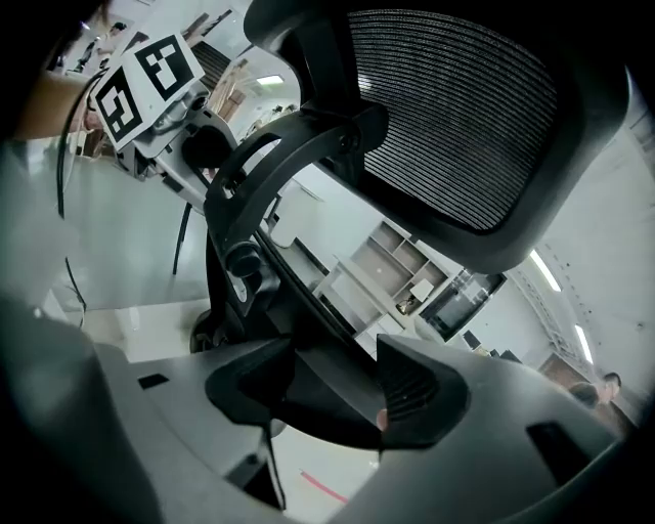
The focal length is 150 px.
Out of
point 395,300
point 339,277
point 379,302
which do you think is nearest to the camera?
point 379,302

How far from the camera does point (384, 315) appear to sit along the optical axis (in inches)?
49.26

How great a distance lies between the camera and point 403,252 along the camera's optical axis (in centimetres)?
151.0

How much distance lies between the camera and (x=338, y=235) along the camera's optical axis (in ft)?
5.906

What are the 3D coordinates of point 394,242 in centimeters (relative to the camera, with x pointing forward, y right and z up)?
(155.6, 68.2, 20.0)

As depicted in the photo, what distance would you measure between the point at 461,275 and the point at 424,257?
322.0 centimetres

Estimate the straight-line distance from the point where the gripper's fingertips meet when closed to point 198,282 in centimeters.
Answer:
111.4

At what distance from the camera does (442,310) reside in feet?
11.808

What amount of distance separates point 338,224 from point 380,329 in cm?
120.8

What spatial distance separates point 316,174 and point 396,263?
1606 mm

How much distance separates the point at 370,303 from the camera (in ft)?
5.371

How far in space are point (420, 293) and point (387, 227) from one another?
749 millimetres

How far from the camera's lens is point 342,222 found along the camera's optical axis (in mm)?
1773

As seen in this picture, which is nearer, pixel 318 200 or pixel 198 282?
pixel 198 282

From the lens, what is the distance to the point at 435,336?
3.582 meters

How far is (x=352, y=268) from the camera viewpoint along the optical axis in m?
1.505

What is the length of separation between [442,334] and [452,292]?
125.0 cm

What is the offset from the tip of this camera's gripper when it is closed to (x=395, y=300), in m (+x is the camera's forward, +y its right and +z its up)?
(1.400, 0.686, -0.354)

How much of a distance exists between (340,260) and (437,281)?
1000mm

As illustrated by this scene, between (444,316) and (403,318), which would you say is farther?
(444,316)

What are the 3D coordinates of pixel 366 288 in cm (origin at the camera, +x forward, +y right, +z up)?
(130.6, 32.0, -23.4)

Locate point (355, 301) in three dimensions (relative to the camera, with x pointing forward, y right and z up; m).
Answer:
(1.707, 0.292, -0.457)

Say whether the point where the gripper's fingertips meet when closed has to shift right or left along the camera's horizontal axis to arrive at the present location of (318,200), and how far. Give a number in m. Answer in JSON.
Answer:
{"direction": "left", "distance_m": 0.120}

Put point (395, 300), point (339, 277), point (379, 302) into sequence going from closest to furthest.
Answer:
1. point (379, 302)
2. point (395, 300)
3. point (339, 277)

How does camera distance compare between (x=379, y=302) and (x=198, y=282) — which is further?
(x=379, y=302)

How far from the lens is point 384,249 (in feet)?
5.300
